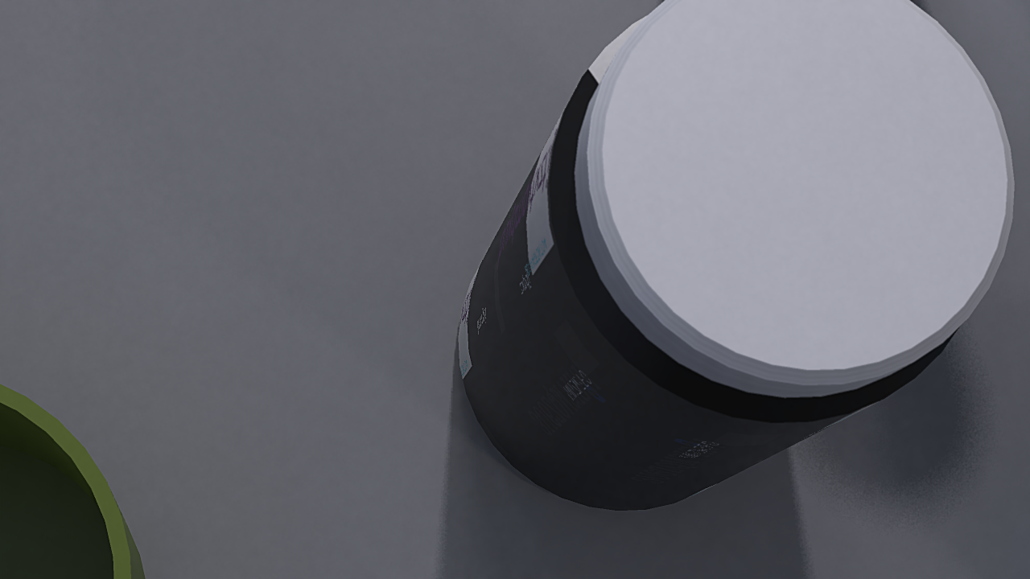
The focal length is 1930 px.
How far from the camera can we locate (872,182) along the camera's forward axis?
301 mm

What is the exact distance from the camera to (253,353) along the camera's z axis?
435mm

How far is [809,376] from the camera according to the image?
29.3 cm

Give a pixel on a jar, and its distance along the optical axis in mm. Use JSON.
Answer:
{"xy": [735, 244], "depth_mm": 295}

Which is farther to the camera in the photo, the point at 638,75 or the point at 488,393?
the point at 488,393

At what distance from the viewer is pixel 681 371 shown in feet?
1.007

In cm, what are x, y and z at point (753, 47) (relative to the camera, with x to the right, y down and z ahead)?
(3.7, -3.8, 30.3)

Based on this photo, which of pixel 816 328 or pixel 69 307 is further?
pixel 69 307

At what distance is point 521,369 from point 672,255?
0.270 ft

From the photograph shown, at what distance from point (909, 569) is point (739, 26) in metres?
0.186

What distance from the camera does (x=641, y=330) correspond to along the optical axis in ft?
0.993

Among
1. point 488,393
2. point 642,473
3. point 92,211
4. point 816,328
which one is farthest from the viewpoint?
point 92,211

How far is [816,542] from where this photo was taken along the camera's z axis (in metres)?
0.444

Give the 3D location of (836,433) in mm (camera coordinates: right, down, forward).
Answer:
(75, 34, 450)

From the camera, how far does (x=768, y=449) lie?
13.59 inches

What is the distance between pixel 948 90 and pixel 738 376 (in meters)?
0.057

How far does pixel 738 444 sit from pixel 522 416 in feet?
0.224

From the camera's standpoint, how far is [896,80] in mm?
305
